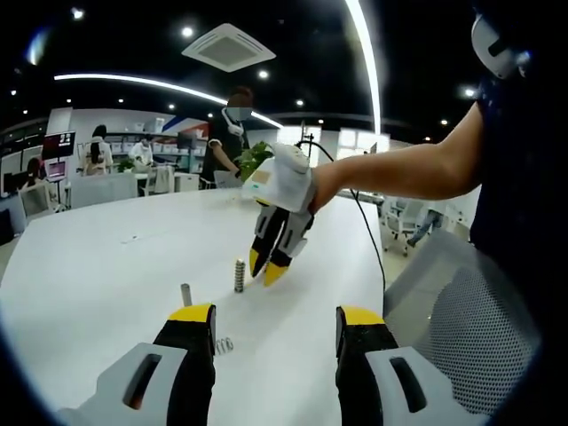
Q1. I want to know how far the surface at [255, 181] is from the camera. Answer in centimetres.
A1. 22 centimetres

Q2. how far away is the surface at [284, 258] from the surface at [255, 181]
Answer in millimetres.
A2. 115 millimetres

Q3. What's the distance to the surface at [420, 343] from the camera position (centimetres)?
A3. 17 centimetres

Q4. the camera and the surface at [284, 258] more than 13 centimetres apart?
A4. yes

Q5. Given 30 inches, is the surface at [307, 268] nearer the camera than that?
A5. yes

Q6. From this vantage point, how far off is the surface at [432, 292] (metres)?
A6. 0.21 metres

